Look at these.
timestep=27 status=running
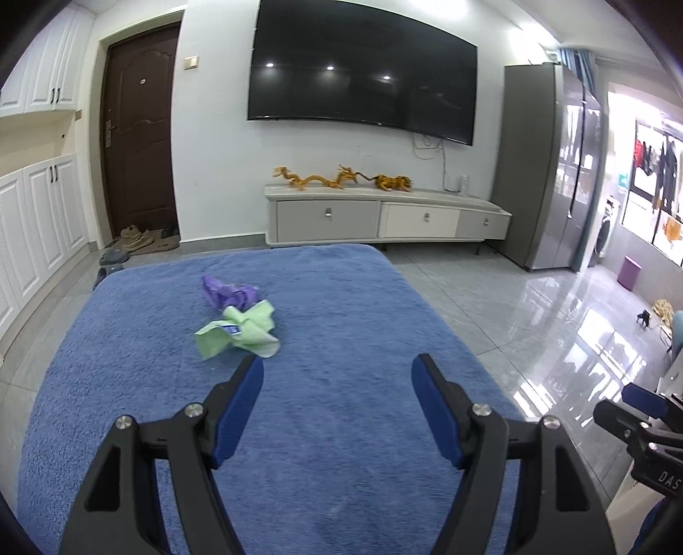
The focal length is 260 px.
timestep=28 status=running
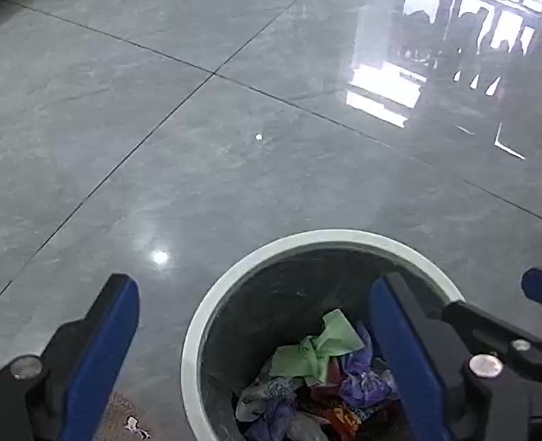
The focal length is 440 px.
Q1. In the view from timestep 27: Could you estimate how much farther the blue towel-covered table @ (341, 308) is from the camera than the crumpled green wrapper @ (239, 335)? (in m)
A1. roughly 0.10 m

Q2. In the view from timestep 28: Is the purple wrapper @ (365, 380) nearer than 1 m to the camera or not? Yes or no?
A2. yes

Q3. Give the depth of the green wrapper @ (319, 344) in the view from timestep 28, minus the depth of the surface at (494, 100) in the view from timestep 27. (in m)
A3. -1.00 m

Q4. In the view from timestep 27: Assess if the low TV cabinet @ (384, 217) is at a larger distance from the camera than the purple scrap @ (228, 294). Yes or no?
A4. yes

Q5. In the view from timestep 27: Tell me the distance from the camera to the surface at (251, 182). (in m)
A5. roughly 1.42 m

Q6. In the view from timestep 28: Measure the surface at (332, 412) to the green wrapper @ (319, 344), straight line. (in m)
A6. roughly 0.08 m

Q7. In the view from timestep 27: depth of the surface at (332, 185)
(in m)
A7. roughly 1.45 m

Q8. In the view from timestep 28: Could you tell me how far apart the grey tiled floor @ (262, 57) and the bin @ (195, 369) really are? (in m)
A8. roughly 0.78 m

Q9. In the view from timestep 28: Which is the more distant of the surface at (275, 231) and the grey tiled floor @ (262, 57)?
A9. the grey tiled floor @ (262, 57)

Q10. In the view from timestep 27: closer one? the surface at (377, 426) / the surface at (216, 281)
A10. the surface at (377, 426)

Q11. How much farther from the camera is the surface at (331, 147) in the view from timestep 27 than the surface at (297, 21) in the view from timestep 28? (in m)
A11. 0.42 m

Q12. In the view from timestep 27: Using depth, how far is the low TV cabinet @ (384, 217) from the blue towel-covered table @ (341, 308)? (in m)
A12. roughly 1.23 m

